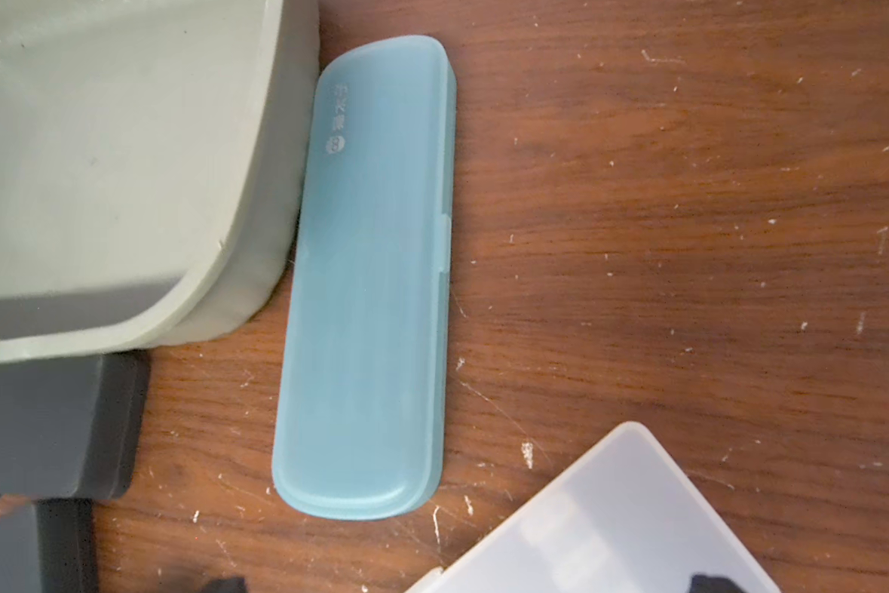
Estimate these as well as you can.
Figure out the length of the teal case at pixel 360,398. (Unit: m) Best guess, 0.212m.
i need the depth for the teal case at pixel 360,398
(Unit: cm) About 21.4cm from the camera.
